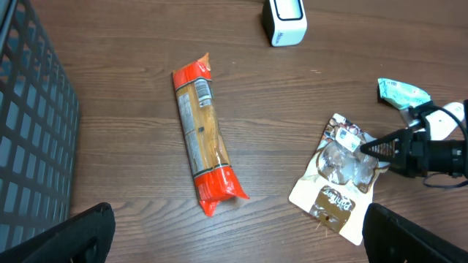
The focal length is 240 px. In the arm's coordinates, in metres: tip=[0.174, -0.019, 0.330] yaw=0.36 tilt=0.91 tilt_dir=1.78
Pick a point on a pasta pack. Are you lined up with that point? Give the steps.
Pasta pack: pixel (202, 131)
Where the gripper would land if lowered vertically: (193, 235)
Gap right in the picture ~ 0.000 m
Gap up in the picture ~ 0.172 m
Picture right, in the arm's axes = (cos(yaw), sin(yaw)) = (cos(0.36), sin(0.36)) = (0.936, 0.352)
Picture up, in the arm's axes = (-sin(yaw), cos(yaw)) = (-0.352, 0.936)
Move = gap right * picture right + gap up * picture up = 0.000 * (0.936, 0.352) + 0.172 * (-0.352, 0.936) = (-0.061, 0.161) m
Target = tip + move = (0.174, -0.019) + (-0.061, 0.161) = (0.113, 0.142) m
Distance to move = sqrt((-0.061)**2 + 0.161**2) = 0.172 m
Lined up (within 0.02 m)? 0.172 >= 0.02, so no
